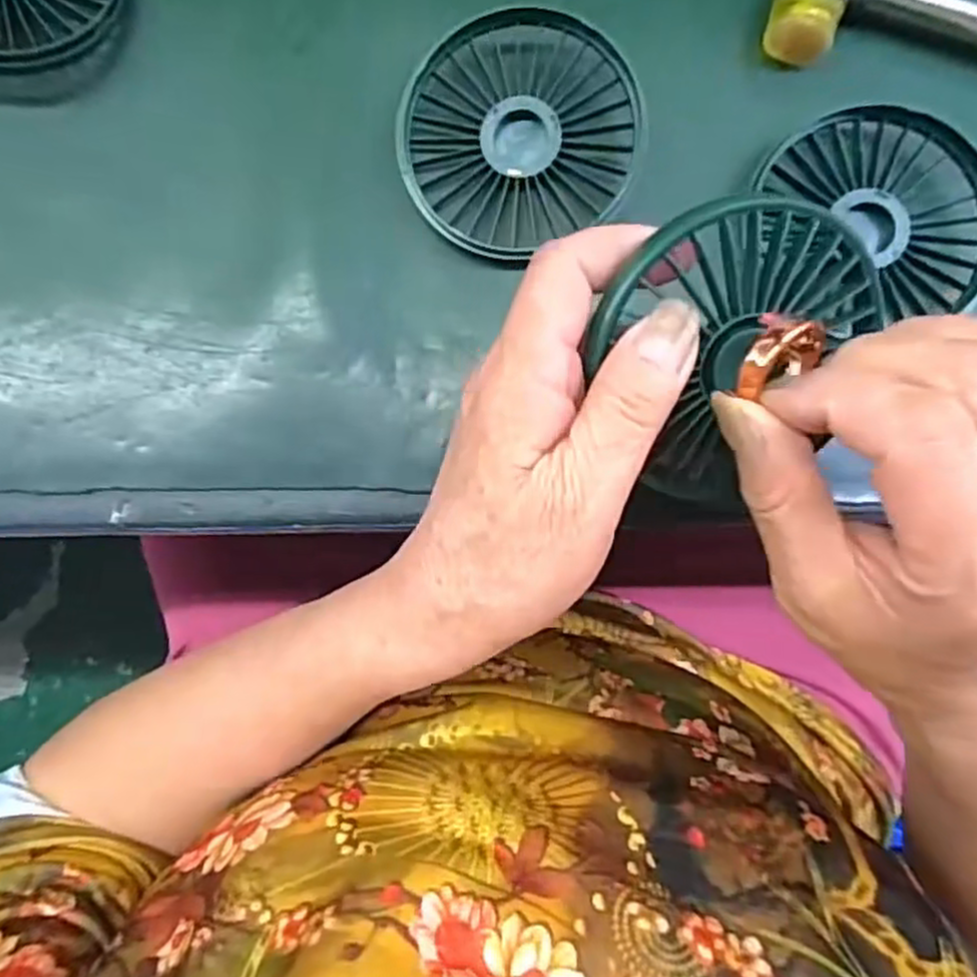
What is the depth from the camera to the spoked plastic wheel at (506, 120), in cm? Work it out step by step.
Edges: (518, 8), (518, 264)
Physical size across the line of sight ≈ 9.6 cm
Size in pixels = 264 − 8 = 256 px
Focal length ≈ 740 px
Distance = focal length × physical size ÷ size in pixels = 740 × 9.6 ÷ 256 = 27.8 cm
